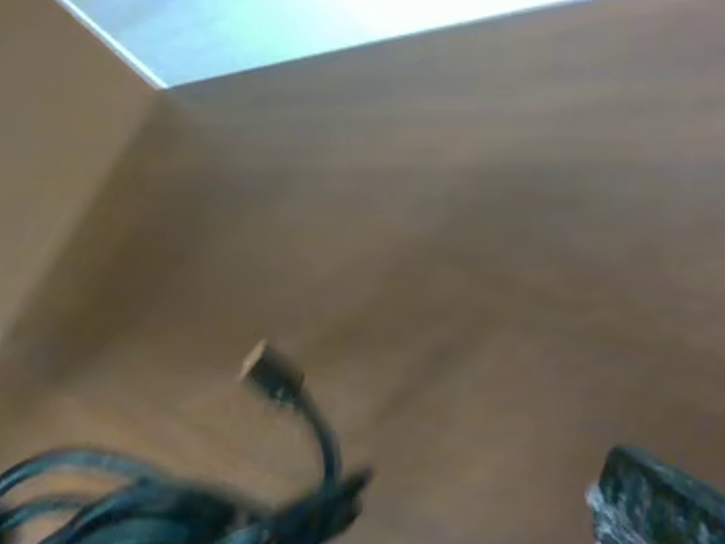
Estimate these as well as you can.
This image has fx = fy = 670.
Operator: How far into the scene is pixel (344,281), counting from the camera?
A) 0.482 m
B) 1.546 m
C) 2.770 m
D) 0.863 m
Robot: A) 0.482 m
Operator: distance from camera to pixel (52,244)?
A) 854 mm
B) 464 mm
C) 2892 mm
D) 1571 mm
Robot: A) 854 mm
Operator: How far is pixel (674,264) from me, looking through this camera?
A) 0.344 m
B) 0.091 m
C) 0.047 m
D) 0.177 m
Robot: A) 0.344 m
